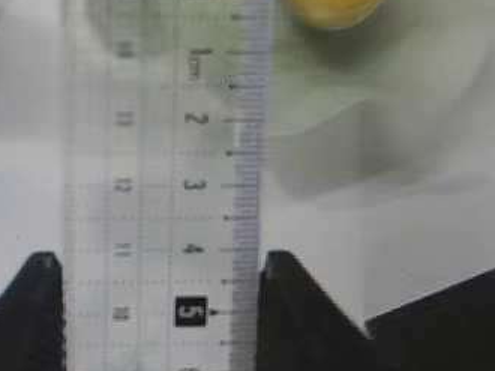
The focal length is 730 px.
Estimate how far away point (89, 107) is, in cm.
11.4
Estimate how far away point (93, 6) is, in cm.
11.2
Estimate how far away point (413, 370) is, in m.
0.28
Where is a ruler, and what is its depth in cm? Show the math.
Pixel: (165, 30)
Opposite edges: (65, 225), (259, 225)
Size in the image = 259 - 65 = 194 px
Real size ≈ 3.1 cm
Distance from the camera = focal length × real size / size in the image = 730 × 3.1 / 194 = 11.7 cm
